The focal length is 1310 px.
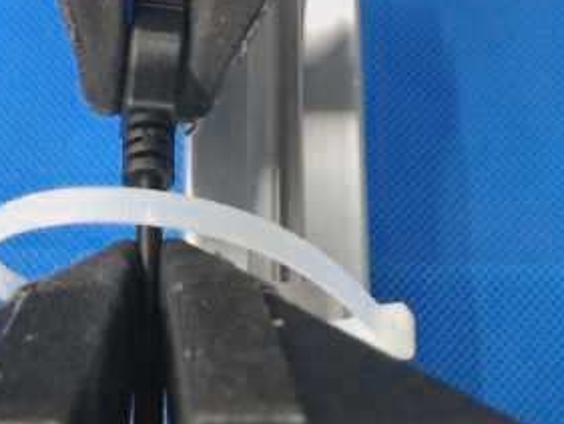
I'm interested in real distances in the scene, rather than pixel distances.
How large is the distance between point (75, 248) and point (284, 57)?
5.2 cm

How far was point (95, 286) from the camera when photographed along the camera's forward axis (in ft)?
0.428

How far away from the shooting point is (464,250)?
9.46 inches

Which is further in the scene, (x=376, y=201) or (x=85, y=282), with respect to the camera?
(x=376, y=201)

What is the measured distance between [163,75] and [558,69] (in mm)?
128

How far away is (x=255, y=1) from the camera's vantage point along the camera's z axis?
14.2 centimetres

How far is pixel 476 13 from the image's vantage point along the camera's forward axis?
0.859 ft

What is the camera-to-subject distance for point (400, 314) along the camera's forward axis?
0.192 metres

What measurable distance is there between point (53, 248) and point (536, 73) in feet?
0.324

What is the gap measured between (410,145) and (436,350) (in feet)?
0.133

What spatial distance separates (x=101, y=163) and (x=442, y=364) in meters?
0.073

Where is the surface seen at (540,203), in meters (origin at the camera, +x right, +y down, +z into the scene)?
(0.047, -0.001, 0.245)

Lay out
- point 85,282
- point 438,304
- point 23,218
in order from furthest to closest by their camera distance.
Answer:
point 438,304, point 23,218, point 85,282

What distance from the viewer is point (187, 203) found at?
0.170 m

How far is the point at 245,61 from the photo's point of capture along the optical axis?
22.2 cm

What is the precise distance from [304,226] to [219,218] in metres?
0.040

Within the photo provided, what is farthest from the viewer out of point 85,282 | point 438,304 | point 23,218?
point 438,304

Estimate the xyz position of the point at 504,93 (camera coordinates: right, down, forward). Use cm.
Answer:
(4.2, -2.3, 25.5)

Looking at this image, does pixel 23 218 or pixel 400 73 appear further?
pixel 400 73

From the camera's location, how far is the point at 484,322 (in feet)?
0.769

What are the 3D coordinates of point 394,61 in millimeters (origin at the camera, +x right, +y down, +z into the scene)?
(22, -29, 256)

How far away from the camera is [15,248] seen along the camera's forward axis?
0.236 metres
